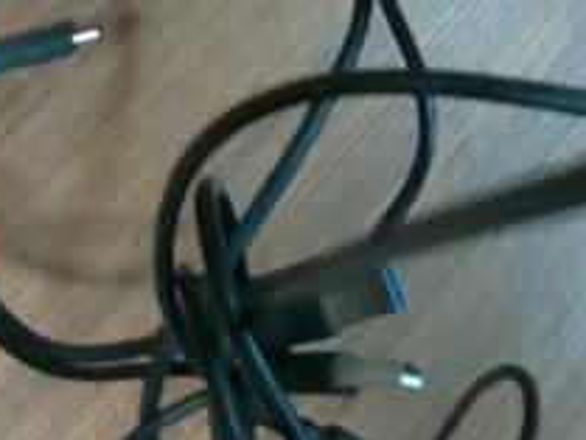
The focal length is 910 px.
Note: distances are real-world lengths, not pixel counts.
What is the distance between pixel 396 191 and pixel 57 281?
0.325 feet

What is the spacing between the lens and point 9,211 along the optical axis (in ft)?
0.796

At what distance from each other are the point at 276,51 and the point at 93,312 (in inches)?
3.52

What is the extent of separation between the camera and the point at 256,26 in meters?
0.267

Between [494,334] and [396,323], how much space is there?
0.109 ft

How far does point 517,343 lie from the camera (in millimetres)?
280

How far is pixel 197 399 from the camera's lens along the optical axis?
242 millimetres

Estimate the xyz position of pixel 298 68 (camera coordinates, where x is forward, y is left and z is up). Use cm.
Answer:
(26.9, -0.2, 4.5)

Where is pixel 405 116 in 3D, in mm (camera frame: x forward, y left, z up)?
(277, -35, 32)

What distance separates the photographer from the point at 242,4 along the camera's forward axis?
0.874 ft

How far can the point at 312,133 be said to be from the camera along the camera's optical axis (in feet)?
0.870

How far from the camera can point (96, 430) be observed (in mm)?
243

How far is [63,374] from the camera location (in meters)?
0.242

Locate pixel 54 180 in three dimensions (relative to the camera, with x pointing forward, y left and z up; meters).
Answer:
(0.246, 0.061, 0.010)

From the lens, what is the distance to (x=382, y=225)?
270mm

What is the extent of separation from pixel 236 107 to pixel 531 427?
0.133 m

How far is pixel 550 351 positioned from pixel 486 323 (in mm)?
25

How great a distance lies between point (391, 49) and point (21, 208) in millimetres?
116
